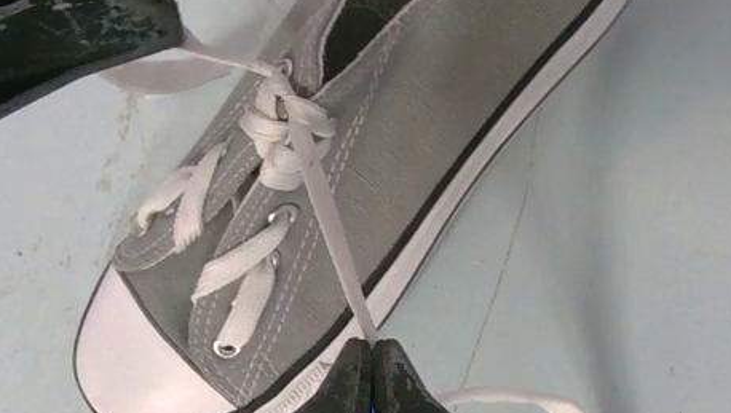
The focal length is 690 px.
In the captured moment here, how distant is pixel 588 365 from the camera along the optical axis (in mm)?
217

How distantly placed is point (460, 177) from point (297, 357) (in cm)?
7.4

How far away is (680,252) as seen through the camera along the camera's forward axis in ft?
0.69

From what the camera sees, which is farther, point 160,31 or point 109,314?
point 109,314

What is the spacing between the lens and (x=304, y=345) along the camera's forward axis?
0.21 metres

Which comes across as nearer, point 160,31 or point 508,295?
point 160,31

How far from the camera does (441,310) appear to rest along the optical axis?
235mm

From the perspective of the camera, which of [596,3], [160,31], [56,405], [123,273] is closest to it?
[160,31]

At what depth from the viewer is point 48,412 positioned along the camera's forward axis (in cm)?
28.9

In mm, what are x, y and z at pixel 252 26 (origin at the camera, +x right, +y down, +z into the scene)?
(-44, -70, 276)

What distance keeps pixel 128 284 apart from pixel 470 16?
0.14 m

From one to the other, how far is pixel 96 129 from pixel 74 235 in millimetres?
46

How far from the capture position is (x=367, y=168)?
19.6 cm

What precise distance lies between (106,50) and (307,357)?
104 millimetres

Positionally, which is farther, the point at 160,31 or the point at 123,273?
the point at 123,273

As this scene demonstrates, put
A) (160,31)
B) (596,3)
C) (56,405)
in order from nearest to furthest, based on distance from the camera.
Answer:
(160,31), (596,3), (56,405)

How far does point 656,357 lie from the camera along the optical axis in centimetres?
21.0

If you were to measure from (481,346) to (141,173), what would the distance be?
0.16m

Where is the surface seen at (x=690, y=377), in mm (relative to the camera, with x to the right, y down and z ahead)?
(100, 53, 206)

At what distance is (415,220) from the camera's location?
19.9cm

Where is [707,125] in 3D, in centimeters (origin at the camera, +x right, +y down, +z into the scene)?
(10.6, -2.5, 21.4)

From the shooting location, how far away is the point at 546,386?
0.22m
